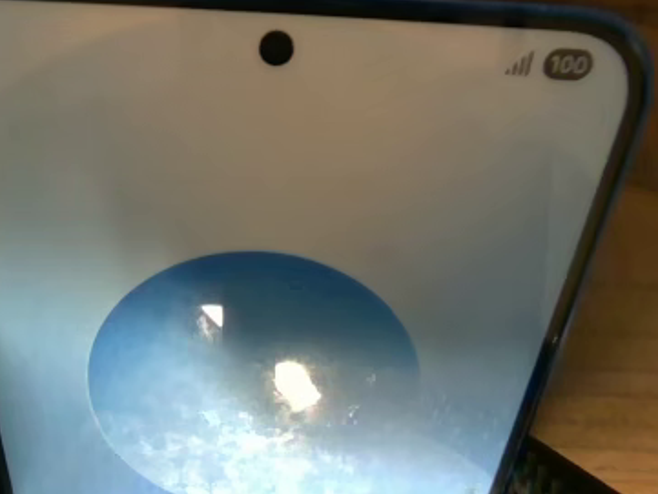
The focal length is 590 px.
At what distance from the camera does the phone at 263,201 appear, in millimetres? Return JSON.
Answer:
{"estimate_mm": 69}
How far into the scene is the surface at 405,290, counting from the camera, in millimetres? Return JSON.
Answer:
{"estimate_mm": 77}
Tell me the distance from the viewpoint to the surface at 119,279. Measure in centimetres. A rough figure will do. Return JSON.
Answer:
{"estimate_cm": 7}
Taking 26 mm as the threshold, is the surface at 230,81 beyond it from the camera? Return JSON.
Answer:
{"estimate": true}
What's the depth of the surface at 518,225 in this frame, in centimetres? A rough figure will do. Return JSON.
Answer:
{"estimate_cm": 8}
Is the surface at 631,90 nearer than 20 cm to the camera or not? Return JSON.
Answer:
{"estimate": true}
